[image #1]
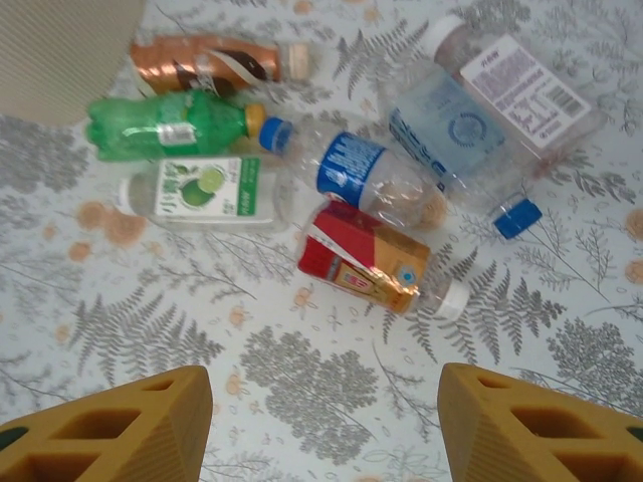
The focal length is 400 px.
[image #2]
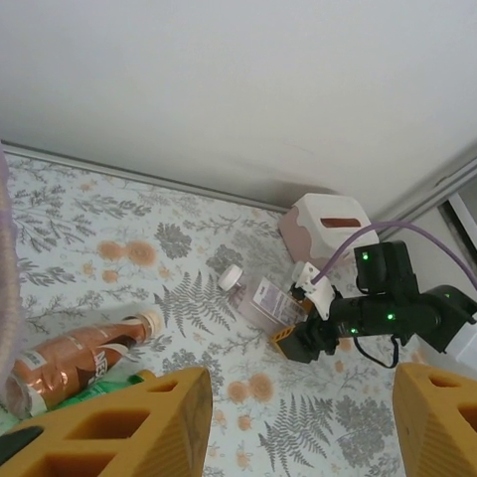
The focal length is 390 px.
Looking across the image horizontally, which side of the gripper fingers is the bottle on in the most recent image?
left
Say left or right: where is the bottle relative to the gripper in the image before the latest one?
left
